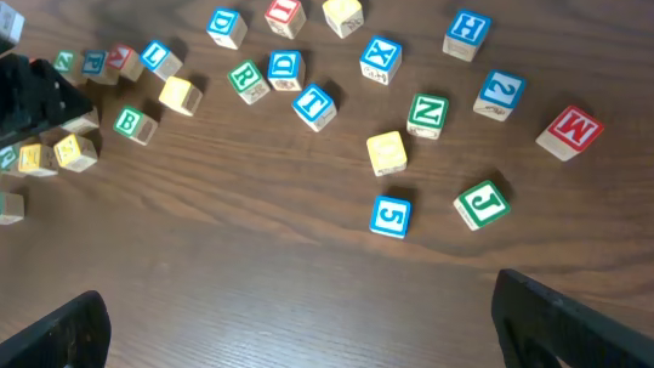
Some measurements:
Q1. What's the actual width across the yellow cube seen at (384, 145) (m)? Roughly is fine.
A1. 0.03 m.

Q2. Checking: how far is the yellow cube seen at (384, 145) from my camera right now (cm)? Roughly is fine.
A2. 35 cm.

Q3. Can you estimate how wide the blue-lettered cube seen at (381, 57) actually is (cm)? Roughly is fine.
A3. 4 cm.

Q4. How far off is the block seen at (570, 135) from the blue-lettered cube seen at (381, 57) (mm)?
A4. 171 mm.

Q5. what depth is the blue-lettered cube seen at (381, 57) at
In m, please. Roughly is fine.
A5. 0.37 m.

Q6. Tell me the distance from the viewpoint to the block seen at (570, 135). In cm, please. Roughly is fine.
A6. 32 cm.

